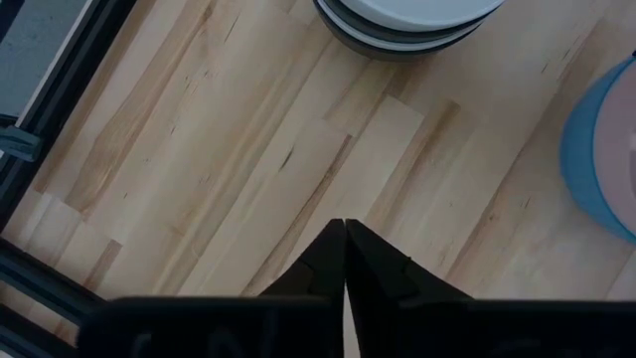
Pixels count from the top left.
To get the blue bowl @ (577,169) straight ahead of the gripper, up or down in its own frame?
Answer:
down
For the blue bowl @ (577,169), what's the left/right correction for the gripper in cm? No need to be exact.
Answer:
right 19 centimeters
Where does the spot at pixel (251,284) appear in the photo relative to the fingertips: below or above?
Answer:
below
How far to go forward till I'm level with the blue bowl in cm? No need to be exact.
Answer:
15 centimeters
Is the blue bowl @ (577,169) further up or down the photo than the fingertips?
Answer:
up
